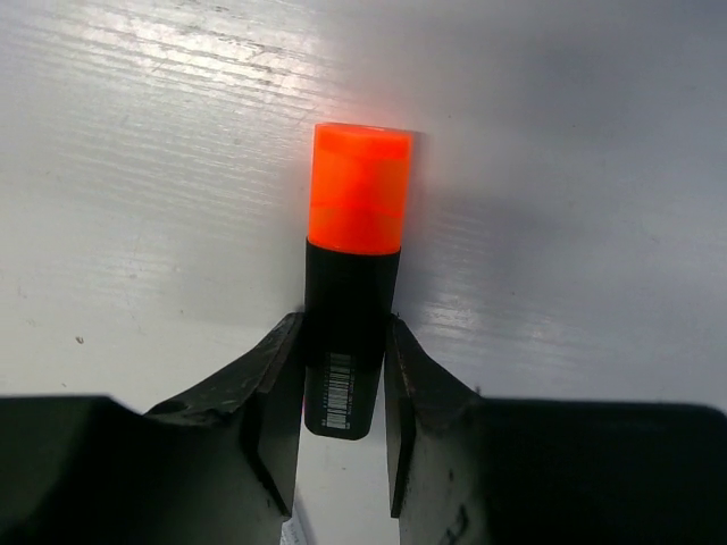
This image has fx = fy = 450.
The distance from the camera to the orange pen comes out to 4 inches.
The real-world width of the orange pen is close to 1 inch.
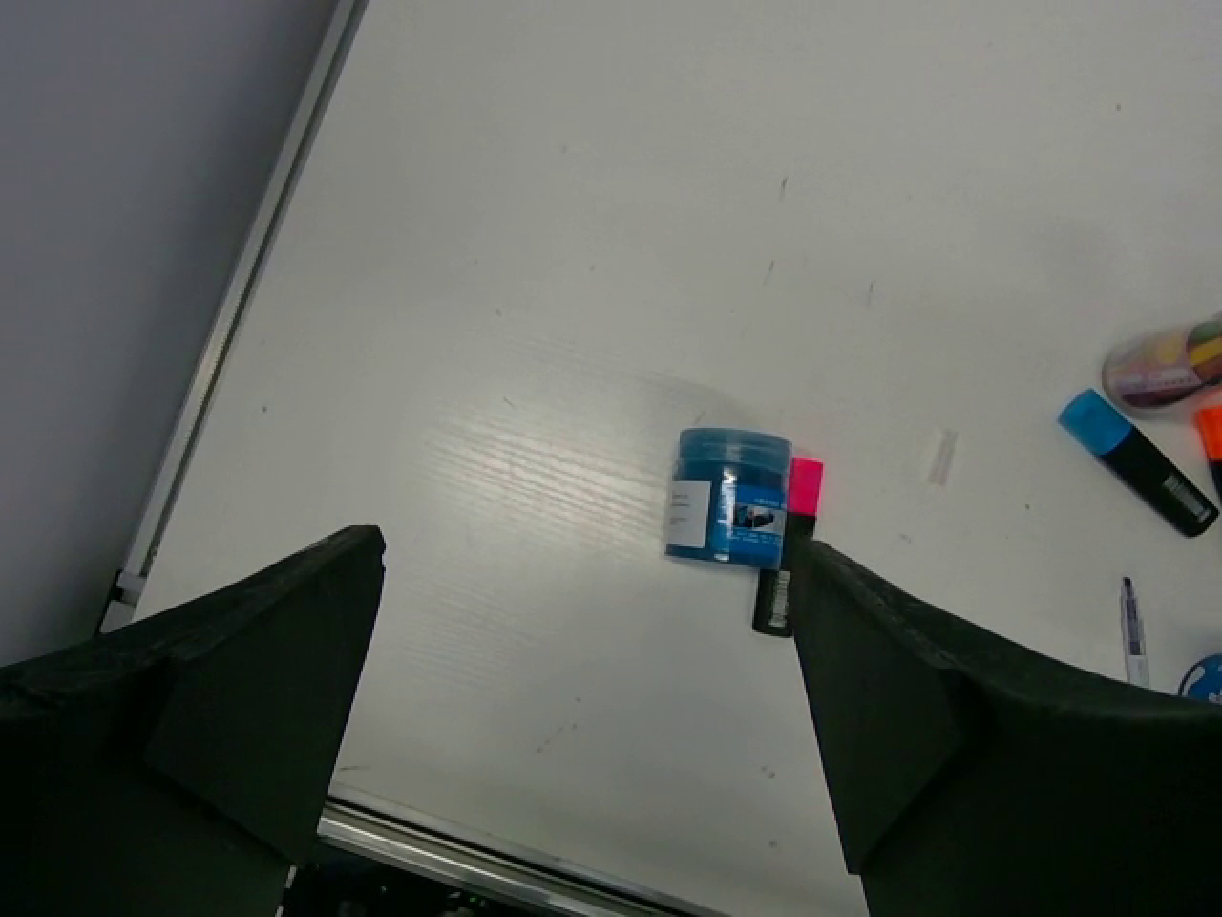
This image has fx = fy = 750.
The distance from the camera to the blue jar at (732, 472) comes out to 16 inches.
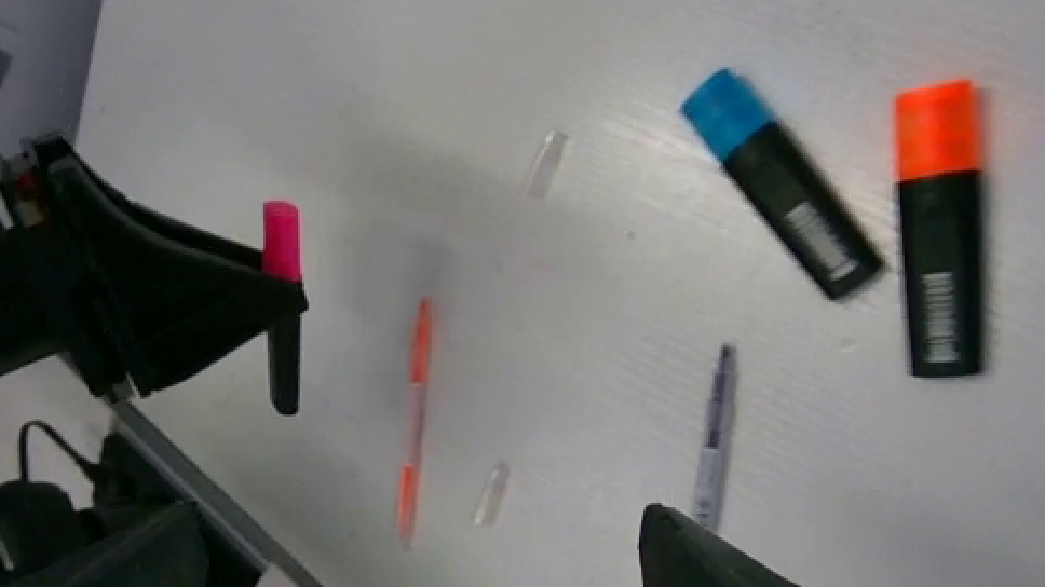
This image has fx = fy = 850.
The distance from the camera to the orange-capped highlighter at (935, 117) comes out to 12 inches.
